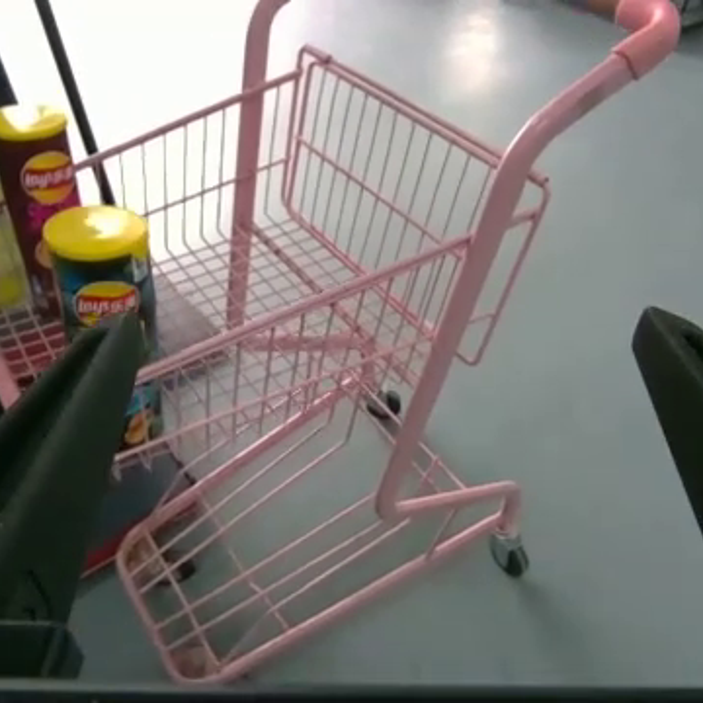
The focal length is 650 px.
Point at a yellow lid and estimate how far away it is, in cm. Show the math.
Location: (92, 233)
Opposite edges: (43, 233), (147, 233)
Size in the image = 147 − 43 = 104 px
Real size ≈ 6.5 cm
Depth = focal length × real size / size in the image = 650 × 6.5 / 104 = 40.6 cm
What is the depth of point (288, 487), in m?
1.160
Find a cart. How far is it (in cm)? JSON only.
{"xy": [319, 489], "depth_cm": 117.7}
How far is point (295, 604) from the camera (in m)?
1.048
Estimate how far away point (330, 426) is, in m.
1.245
